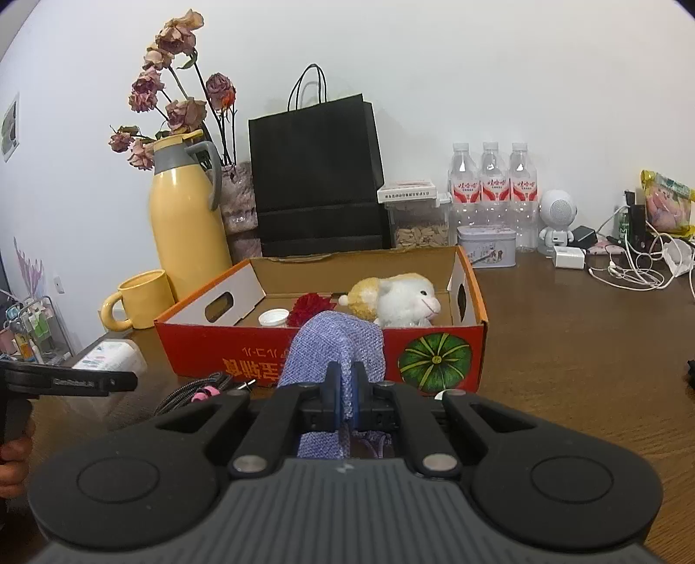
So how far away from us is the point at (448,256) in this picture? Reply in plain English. 43.0 cm or so.
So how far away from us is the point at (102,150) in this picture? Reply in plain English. 79.5 cm or so.
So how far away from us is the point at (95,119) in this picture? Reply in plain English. 75.1 cm or so.
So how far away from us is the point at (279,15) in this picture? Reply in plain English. 54.3 cm or so.
